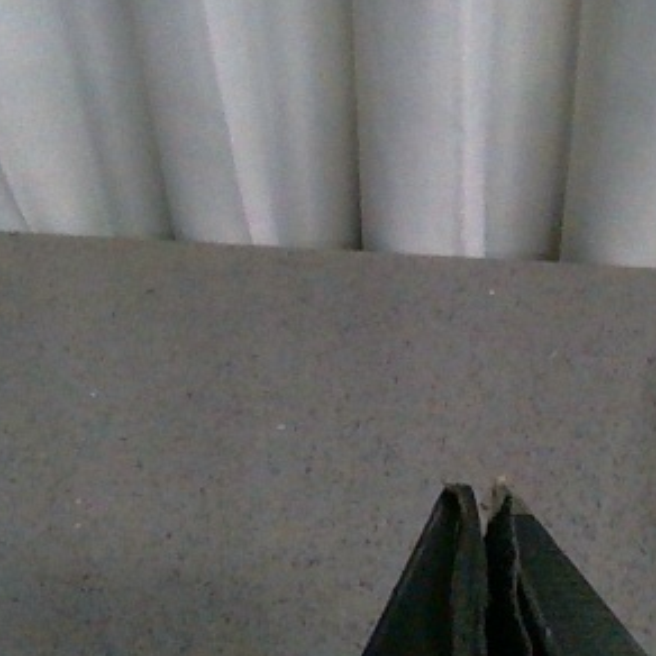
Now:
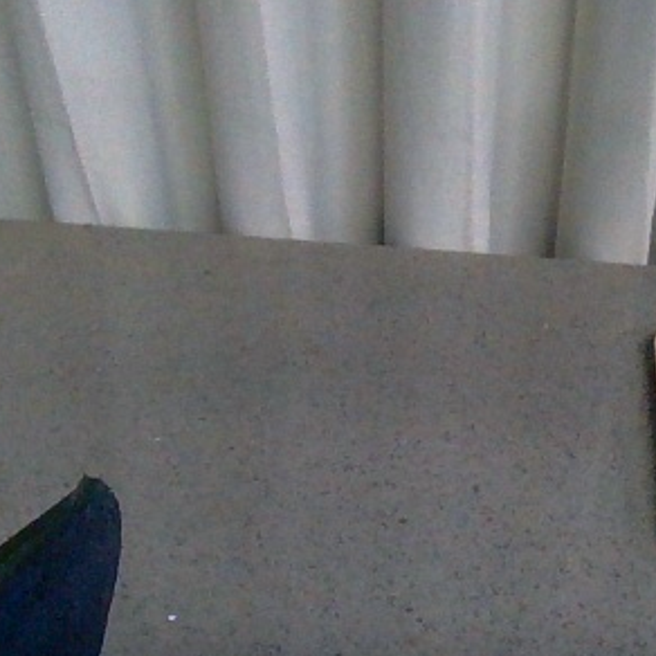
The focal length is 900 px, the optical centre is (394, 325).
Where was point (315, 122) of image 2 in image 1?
[275, 109]
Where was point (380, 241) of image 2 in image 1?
[356, 244]
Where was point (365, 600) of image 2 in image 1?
out of view
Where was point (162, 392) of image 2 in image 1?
[88, 456]
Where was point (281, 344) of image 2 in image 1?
[236, 386]
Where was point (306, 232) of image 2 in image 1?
[269, 235]
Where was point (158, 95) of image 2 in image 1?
[87, 81]
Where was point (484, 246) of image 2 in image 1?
[478, 247]
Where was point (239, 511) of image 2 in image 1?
[173, 630]
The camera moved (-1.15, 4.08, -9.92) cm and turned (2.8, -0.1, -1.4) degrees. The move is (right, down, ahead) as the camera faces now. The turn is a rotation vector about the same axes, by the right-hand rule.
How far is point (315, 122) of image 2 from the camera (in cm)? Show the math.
In image 1: (275, 109)
Lens distortion: small
Corrected for the turn = (275, 109) rotated by (-2.8, 0.1, 1.4) degrees = (283, 152)
Disparity in x = 283 − 315 = -32 px
Pixels from centre = 283 − 394 = -111 px
Depth = (focal length × move right − pixels from centre × move ahead) / disparity = (900 × (-1.15) − (-111) × (-9.92)) / (-32) = (-1035 − 1101.12) / (-32) = -2136.12 / (-32) = 66.8 cm
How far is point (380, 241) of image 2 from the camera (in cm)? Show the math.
In image 1: (356, 244)
Lens distortion: small
Corrected for the turn = (356, 244) rotated by (-2.8, 0.1, 1.4) degrees = (359, 287)
Disparity in y = 287 − 241 = 46 px
Pixels from centre = 287 − 325 = -38 px
Depth = (focal length × move down − pixels from centre × move ahead) / disparity = (900 × 4.08 − (-38) × (-9.92)) / 46 = (3672 − 376.96) / 46 = 3295.04 / 46 = 71.6 cm
